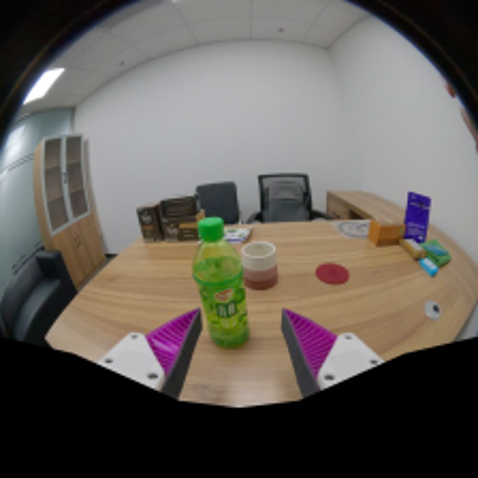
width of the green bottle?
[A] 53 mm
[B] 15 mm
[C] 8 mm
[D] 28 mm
A
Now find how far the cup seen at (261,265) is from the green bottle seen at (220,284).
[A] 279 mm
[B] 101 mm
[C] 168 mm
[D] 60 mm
C
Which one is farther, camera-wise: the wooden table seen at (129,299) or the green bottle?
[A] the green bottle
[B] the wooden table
B
